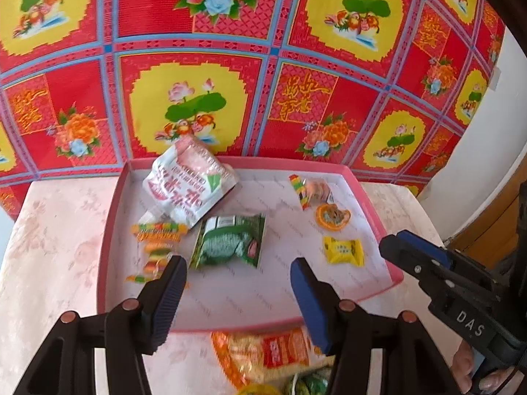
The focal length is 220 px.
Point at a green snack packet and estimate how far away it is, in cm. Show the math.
Position in the image: (224, 238)
Endpoints: (226, 216), (228, 260)
Span in the image = √((228 − 226)² + (260 − 216)²) = 44 px
Actual span ≈ 3.7 cm
Distance from the camera = focal length × actual span ÷ span in the image = 220 × 3.7 ÷ 44 = 18.5 cm
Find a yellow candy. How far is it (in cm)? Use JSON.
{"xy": [338, 251], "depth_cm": 21.0}
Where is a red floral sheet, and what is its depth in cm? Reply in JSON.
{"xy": [360, 61], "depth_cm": 17.2}
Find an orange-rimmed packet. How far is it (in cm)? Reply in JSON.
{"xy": [249, 358], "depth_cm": 13.4}
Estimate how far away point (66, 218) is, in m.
0.194
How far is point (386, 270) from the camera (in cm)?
20.2
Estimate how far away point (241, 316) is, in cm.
17.0
